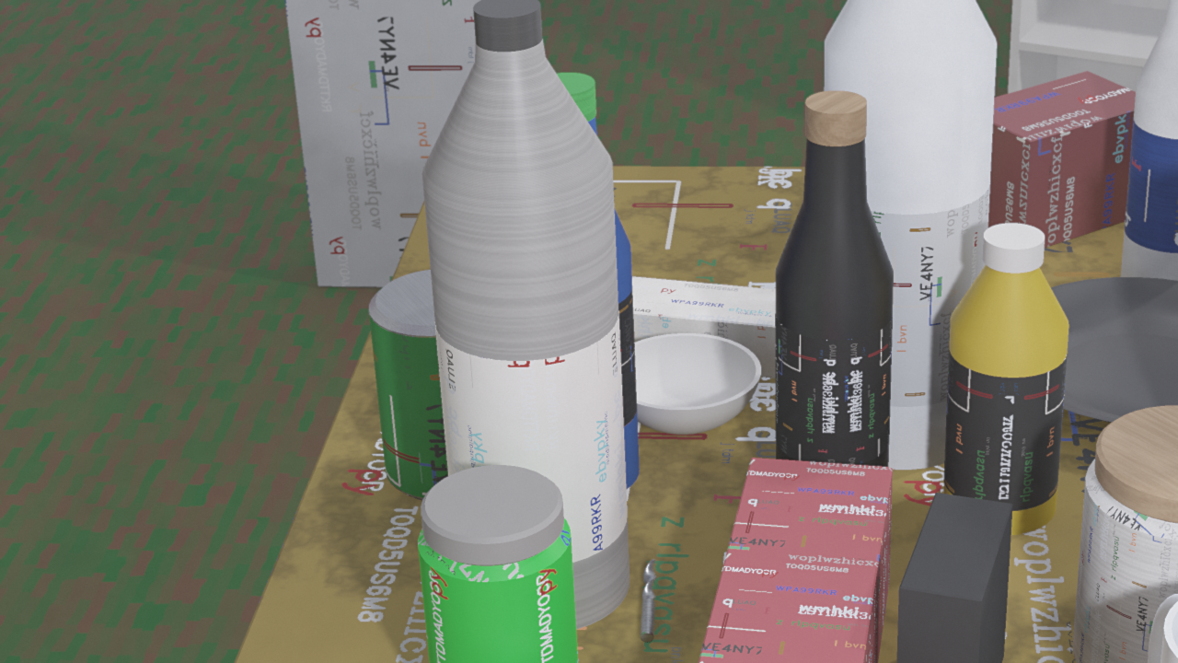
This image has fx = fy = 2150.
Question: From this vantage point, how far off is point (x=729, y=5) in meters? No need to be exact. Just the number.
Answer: 3.84

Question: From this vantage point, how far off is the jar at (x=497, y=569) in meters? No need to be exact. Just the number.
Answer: 0.94

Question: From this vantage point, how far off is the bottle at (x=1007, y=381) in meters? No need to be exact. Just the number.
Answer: 1.08

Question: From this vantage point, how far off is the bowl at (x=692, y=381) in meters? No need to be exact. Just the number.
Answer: 1.27

